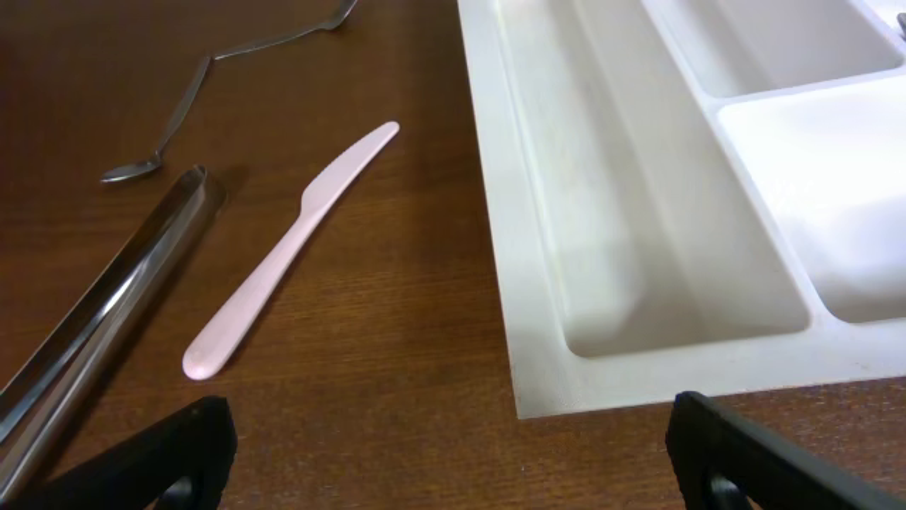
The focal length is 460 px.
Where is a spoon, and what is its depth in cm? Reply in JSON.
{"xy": [136, 169], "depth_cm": 29.6}
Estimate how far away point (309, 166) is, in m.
0.275
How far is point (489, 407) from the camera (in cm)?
18.7
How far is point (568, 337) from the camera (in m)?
0.194
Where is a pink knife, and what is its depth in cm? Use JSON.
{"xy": [218, 339], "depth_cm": 21.8}
